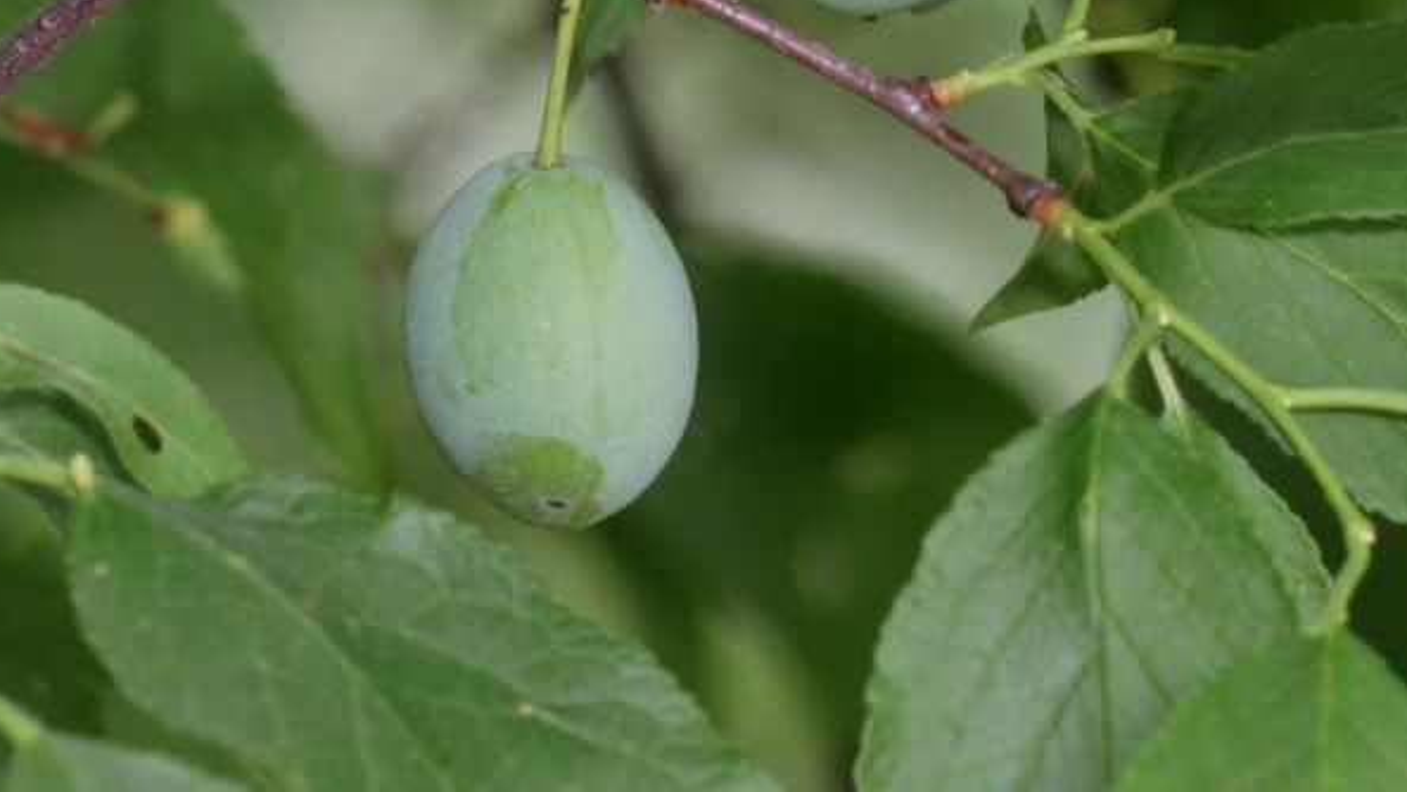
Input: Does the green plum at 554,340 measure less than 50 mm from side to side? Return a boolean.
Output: True
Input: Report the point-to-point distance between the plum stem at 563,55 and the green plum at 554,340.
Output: 23 mm
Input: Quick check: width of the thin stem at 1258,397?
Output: 2 mm
